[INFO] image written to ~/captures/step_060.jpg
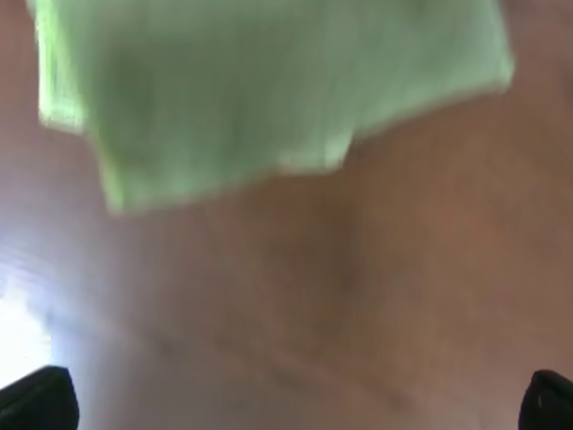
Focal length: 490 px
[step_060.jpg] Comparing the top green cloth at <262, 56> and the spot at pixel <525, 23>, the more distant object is the spot at pixel <525, 23>.
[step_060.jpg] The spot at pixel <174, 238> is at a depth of 27.2 centimeters.
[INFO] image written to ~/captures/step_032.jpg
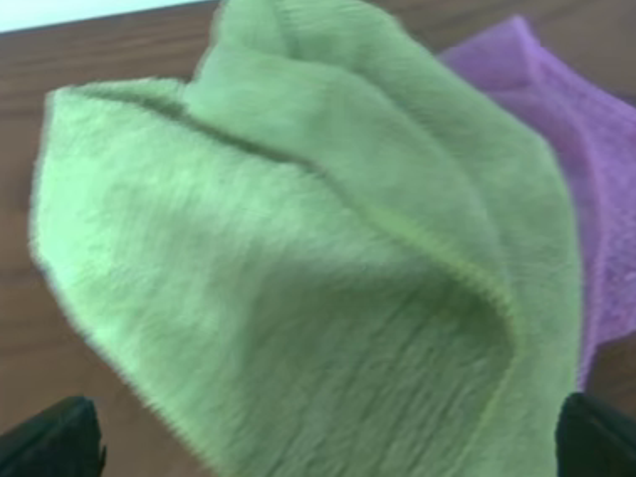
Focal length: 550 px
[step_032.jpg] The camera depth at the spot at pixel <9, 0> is 26.0 centimeters.
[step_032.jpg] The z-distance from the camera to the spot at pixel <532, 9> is 25.8 centimeters.
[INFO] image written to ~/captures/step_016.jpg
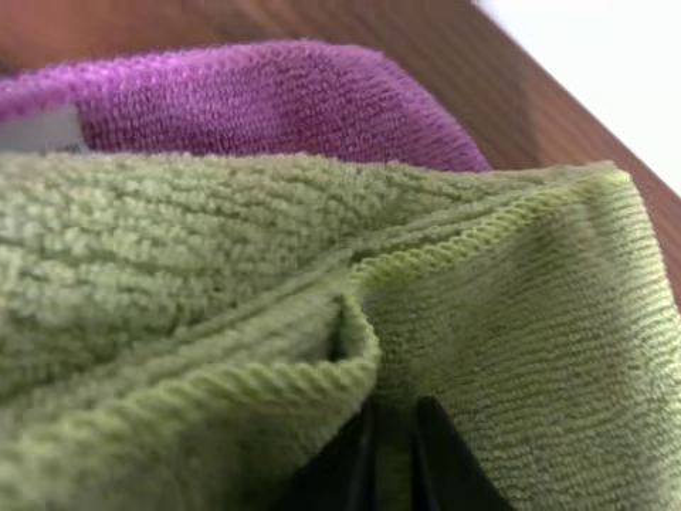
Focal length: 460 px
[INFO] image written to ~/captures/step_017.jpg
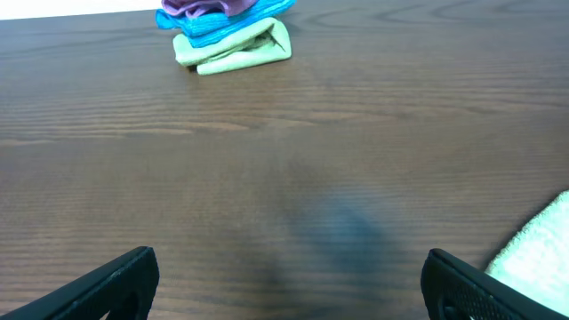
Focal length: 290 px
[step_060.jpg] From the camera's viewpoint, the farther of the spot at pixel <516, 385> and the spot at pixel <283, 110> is the spot at pixel <516, 385>.
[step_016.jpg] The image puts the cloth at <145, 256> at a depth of 8.0 centimeters.
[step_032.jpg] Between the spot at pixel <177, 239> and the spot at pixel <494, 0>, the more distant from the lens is the spot at pixel <494, 0>.
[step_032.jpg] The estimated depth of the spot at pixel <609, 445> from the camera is 7.3 centimeters.
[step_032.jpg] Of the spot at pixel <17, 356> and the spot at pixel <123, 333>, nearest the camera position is the spot at pixel <123, 333>.
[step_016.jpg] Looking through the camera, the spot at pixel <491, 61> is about 18.9 centimeters away.
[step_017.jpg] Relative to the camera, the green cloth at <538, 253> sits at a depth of 20.7 centimeters.
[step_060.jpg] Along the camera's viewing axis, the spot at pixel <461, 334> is 34.2 centimeters out.
